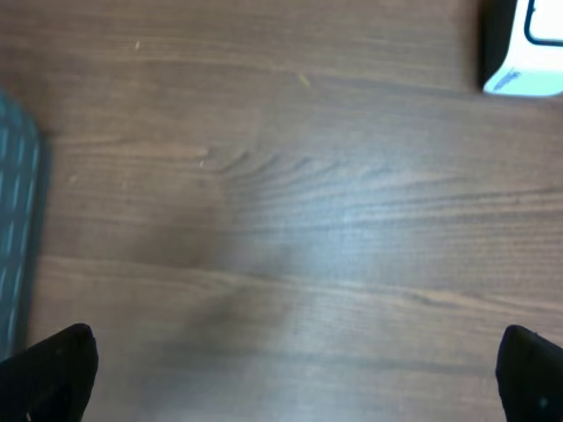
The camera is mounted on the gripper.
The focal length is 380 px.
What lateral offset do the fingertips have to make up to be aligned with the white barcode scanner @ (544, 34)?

9.1 in to the right

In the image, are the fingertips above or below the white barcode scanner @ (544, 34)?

below

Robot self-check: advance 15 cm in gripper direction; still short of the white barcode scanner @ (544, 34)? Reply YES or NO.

YES

